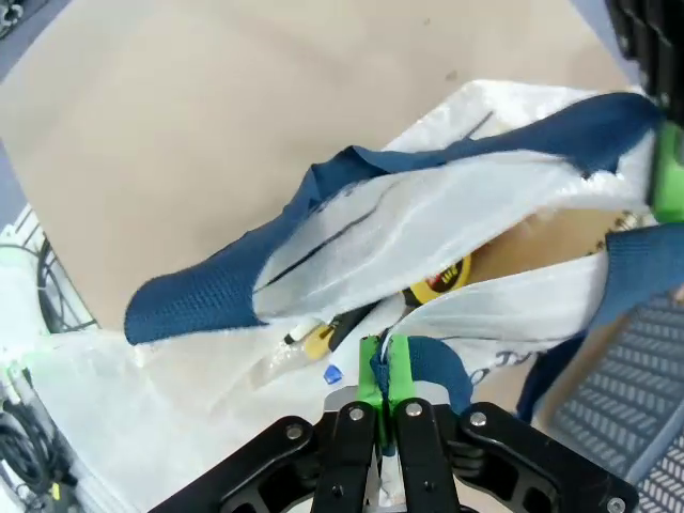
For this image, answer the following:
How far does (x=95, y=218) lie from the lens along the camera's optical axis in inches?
13.18

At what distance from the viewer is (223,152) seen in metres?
0.337

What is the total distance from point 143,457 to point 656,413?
1.651ft

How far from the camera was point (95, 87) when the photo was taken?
12.74 inches

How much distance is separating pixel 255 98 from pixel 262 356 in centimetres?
23.8

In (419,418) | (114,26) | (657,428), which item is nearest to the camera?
(419,418)

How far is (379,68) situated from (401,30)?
52 millimetres

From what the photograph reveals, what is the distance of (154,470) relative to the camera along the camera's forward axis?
0.356 metres

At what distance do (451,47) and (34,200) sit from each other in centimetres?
47.9

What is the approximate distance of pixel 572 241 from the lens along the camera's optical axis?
0.335 meters

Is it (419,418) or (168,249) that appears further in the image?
(168,249)

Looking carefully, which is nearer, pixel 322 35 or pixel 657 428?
pixel 657 428

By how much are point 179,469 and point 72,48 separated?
0.495 metres

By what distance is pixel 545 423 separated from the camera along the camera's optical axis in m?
0.353

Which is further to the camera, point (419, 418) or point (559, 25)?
point (559, 25)

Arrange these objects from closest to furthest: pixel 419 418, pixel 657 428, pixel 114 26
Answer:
pixel 419 418 < pixel 657 428 < pixel 114 26

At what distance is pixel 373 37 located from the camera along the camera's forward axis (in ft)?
1.099

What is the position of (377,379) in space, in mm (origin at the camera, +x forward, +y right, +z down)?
(141, 13, 43)

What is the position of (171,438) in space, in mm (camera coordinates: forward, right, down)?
(359, -184, 188)

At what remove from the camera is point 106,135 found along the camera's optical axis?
32.9cm

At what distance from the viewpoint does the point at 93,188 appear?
0.332m

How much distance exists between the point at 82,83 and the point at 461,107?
0.400 meters

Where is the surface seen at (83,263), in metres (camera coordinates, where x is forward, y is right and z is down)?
(0.338, -0.268, -0.001)
